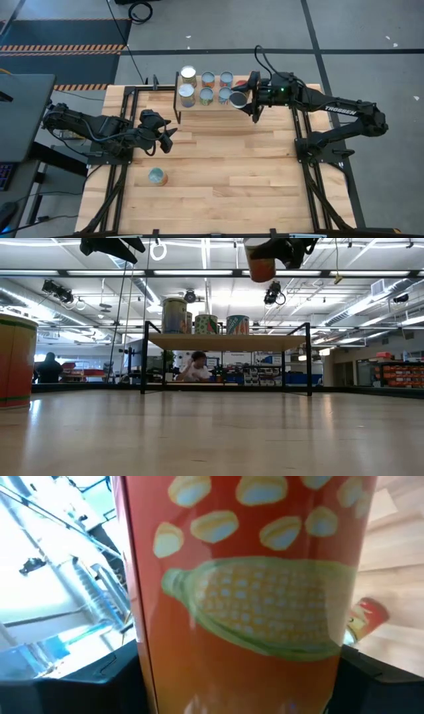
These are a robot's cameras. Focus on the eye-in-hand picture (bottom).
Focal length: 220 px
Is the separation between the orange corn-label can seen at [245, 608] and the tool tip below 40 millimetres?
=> No.
